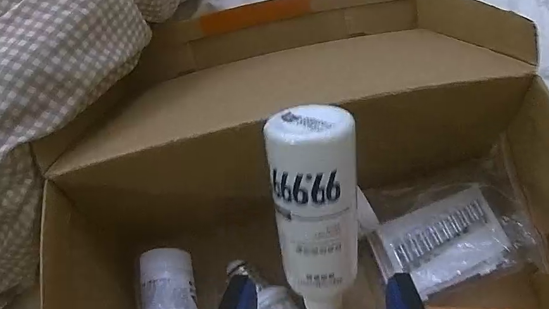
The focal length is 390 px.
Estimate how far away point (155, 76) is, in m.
0.316
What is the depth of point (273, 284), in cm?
24.2
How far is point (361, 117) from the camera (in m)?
0.196
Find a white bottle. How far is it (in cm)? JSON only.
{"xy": [312, 206], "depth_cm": 16.4}
